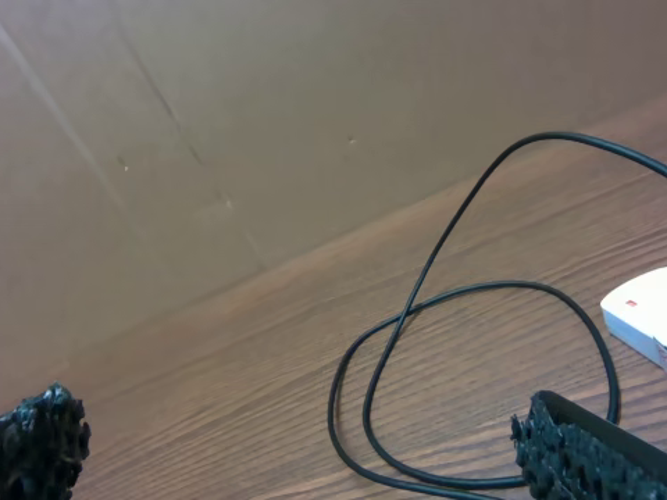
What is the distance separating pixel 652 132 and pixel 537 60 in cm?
15.1

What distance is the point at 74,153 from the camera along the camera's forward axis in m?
0.598

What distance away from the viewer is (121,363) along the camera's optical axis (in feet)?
2.052

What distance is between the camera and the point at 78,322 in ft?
2.332

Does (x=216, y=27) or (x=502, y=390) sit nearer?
(x=502, y=390)

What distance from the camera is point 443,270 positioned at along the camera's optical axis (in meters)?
0.460

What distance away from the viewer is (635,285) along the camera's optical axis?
30.1 centimetres

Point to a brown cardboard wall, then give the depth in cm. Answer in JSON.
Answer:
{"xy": [217, 125], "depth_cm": 58.4}

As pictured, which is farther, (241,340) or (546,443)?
(241,340)

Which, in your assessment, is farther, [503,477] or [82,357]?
[82,357]

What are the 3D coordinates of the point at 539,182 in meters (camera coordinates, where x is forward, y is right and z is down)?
(0.517, 0.231, -0.076)

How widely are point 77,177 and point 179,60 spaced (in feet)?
0.734

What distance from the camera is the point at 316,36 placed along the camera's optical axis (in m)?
0.540

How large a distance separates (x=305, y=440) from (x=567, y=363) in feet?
0.643

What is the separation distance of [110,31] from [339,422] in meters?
0.524

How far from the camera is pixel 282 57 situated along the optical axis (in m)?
0.549

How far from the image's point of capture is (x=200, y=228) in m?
0.643

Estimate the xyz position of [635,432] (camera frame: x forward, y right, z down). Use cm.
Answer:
(25.0, 16.2, 9.8)
